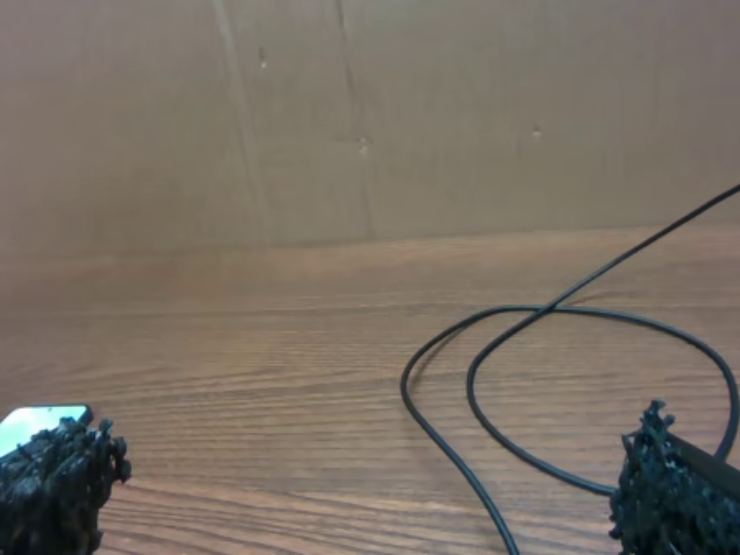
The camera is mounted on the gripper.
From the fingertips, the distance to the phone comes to 444 mm.
